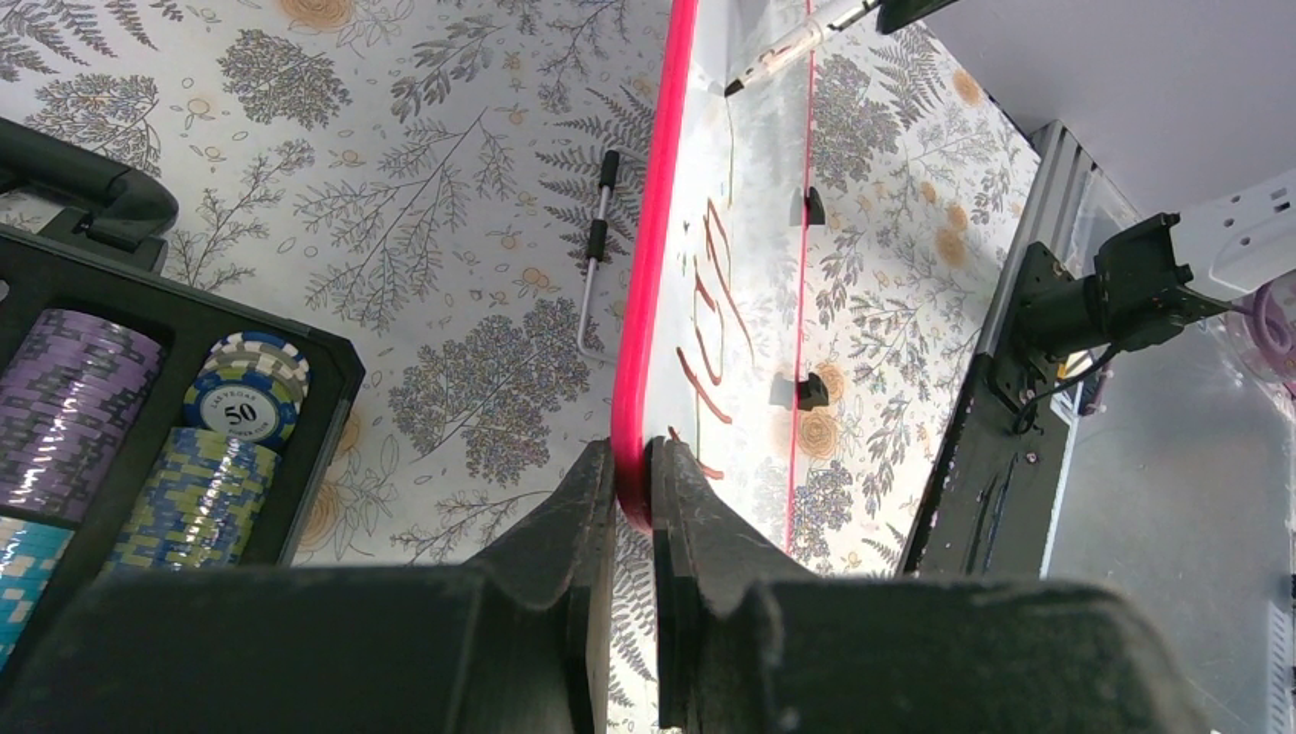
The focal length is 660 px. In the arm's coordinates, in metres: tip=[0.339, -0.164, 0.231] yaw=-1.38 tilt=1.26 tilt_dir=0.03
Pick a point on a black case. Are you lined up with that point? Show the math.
Black case: at (78, 266)
Spot straight below the gripper: (455, 542)
Gap right in the image ≈ -0.162 m
Gap up in the image ≈ 0.089 m
Image right, in the arm's axes = (cos(yaw), sin(yaw)) = (cos(-1.38), sin(-1.38)) = (0.190, -0.982)
Image up, in the arm's axes = (-sin(yaw), cos(yaw)) = (0.982, 0.190)
Move = gap right × image right + gap up × image up = -0.162 × (0.190, -0.982) + 0.089 × (0.982, 0.190) = (0.057, 0.176) m
Goal = tip + move = (0.339, -0.164) + (0.057, 0.176) = (0.396, 0.012) m
Distance to move = √(0.057² + 0.176²) = 0.185 m
Lined up (within 0.02 m)? 0.185 ≥ 0.02, so no
